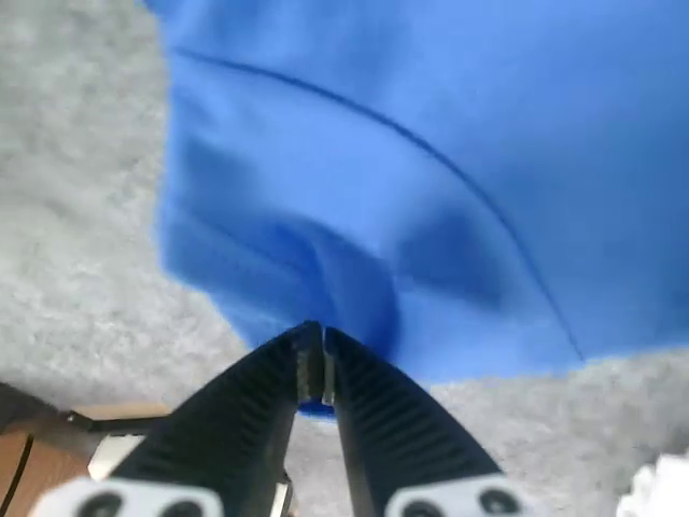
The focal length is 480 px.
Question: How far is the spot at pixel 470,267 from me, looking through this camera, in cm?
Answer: 14.2 centimetres

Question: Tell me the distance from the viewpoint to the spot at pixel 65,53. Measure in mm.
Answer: 121 millimetres

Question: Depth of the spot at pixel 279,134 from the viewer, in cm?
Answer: 12.1 centimetres

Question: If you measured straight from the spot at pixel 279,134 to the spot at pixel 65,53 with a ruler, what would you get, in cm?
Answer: 5.8 centimetres

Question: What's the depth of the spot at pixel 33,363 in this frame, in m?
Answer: 0.217 metres

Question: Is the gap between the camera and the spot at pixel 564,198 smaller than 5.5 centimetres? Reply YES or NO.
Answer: NO

